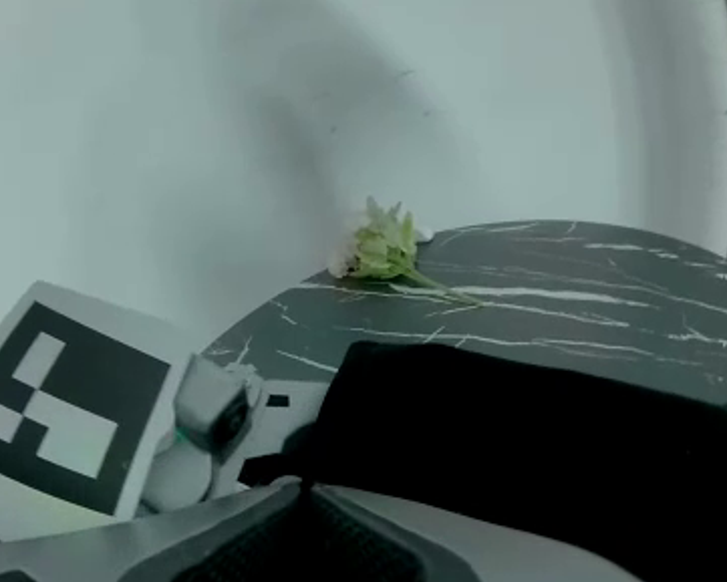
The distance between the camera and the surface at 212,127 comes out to 43.7 centimetres.
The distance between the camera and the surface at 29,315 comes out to 6.4 centimetres.
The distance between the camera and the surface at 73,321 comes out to 7.2 centimetres.
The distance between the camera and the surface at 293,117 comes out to 46.6 centimetres.
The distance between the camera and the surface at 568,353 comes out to 23.6 centimetres.
